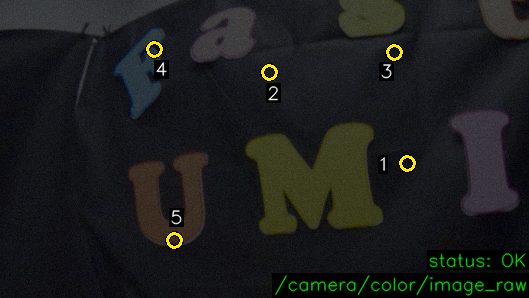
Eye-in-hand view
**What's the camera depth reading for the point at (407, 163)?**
726 millimetres

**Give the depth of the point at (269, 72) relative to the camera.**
906 millimetres

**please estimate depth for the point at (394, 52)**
784 millimetres

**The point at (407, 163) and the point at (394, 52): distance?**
355 millimetres

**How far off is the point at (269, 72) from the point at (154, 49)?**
530 millimetres

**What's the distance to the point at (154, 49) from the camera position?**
1102 millimetres

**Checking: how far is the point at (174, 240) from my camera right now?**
947 millimetres

